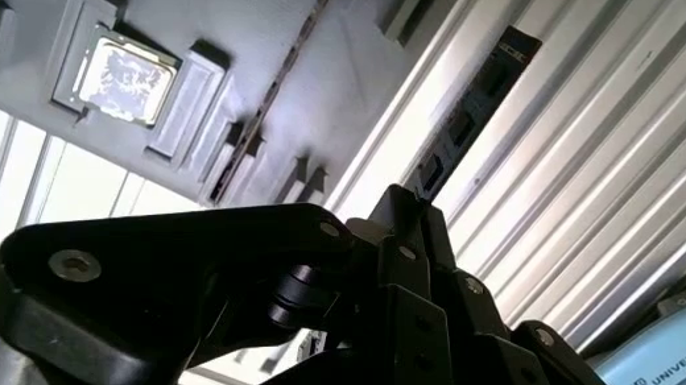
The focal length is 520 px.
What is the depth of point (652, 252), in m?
0.318
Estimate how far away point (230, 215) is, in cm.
10.0
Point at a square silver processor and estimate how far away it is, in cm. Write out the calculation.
Position in the image: (124, 77)
Opposite edges: (109, 115), (139, 44)
Span in pixels = √((139 − 109)² + (115 − 44)²) = 77 px
True span ≈ 3.6 cm
Depth = focal length × true span ÷ span in pixels = 520 × 3.6 ÷ 77 = 24.3 cm
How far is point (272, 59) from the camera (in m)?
0.236
